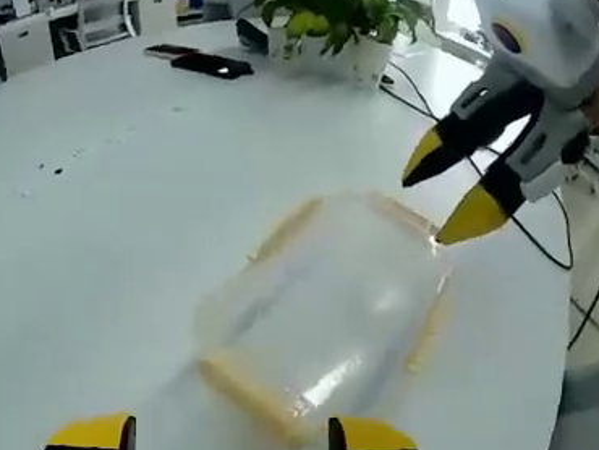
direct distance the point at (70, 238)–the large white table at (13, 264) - 6 cm.
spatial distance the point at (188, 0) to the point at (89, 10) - 223 cm.
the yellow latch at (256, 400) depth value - 20 cm.
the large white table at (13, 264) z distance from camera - 23 cm.
